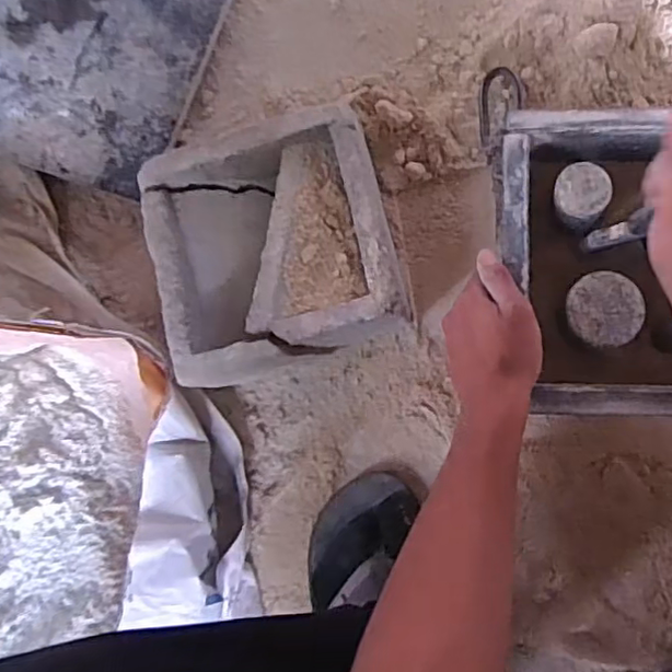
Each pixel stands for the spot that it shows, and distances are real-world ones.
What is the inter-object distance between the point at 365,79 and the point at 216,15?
166 millimetres

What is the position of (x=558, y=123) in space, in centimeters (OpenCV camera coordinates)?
(17.9, -17.1, 48.3)

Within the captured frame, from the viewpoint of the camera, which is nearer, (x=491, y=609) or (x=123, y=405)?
(x=491, y=609)

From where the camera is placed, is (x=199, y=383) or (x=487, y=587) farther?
(x=199, y=383)

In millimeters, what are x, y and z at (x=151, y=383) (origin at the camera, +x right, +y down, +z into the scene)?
(-150, 39, 585)

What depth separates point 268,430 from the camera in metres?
0.650

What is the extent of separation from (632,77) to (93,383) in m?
0.592

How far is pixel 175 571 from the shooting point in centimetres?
56.9

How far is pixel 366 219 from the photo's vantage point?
540mm

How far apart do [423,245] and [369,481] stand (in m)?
0.230

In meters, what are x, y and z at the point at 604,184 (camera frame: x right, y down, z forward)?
(0.211, -0.119, 0.469)

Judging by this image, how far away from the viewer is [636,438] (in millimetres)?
560

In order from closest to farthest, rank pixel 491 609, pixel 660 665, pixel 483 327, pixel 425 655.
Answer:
1. pixel 425 655
2. pixel 491 609
3. pixel 483 327
4. pixel 660 665

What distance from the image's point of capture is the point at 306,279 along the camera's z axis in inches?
21.85

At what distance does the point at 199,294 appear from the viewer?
1.932ft

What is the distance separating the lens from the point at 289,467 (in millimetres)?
642

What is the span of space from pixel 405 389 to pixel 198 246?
0.228m

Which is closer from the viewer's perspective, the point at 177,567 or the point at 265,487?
the point at 177,567

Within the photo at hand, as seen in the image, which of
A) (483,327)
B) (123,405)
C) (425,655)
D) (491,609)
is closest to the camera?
(425,655)

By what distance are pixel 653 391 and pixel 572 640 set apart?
0.863ft

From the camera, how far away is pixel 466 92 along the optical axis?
0.607 meters

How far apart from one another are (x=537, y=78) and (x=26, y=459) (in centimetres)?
59.1

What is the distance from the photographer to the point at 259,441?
0.651 meters
